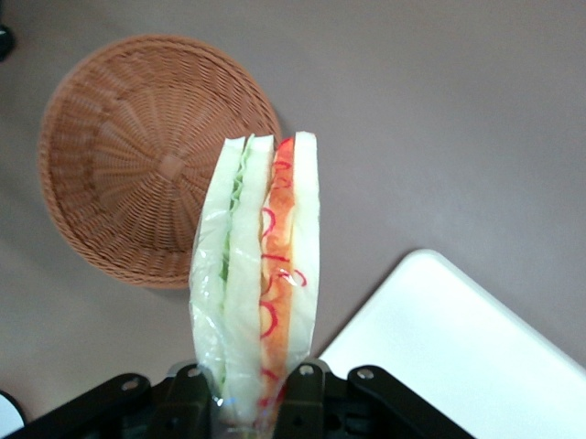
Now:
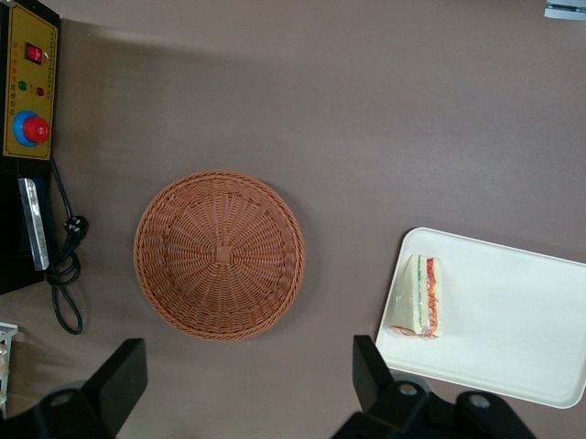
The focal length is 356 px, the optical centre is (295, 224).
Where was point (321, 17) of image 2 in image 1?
out of view
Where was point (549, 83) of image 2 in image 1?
out of view
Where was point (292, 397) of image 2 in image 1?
hidden
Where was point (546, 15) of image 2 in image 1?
out of view
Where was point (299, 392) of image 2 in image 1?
hidden
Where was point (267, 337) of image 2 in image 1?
hidden
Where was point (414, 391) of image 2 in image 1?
on the gripper
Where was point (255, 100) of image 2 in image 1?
out of view
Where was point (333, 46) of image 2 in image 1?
out of view
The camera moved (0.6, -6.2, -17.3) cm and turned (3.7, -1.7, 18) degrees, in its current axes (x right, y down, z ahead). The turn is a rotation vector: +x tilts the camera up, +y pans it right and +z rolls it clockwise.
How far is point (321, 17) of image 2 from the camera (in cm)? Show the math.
Same point in image 1: out of view, so can't triangulate
Estimated depth ~ 55.8 cm
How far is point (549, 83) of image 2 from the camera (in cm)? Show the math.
Same point in image 1: out of view, so can't triangulate
Estimated depth ~ 54.9 cm
